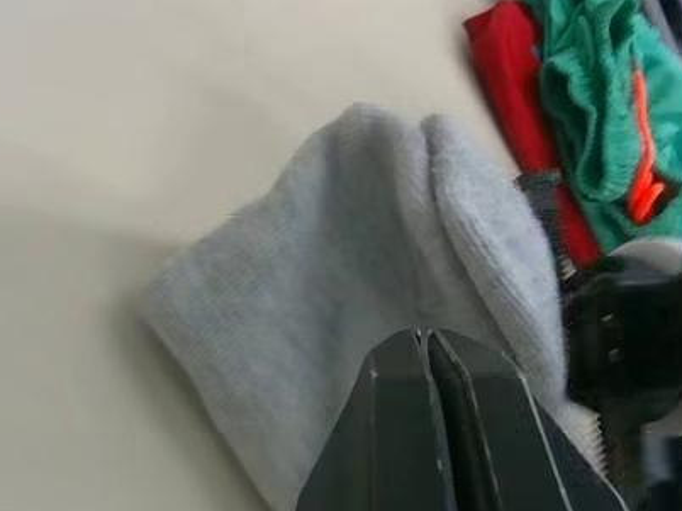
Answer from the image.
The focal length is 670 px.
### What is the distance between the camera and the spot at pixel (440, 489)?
0.061 meters.

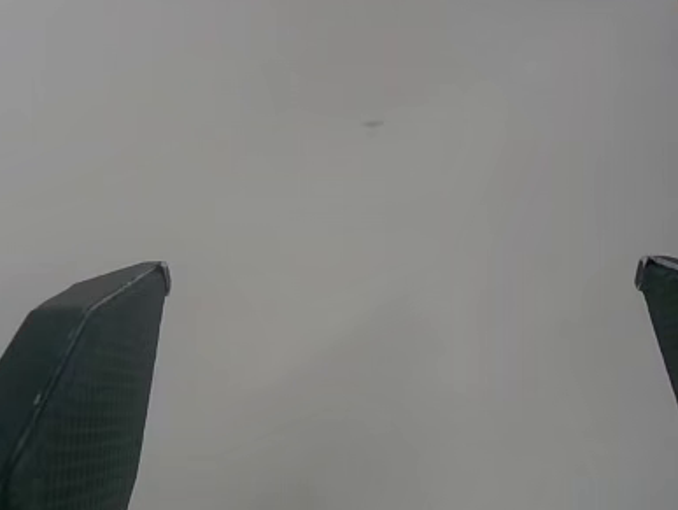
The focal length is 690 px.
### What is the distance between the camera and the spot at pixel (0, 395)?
0.063 meters.

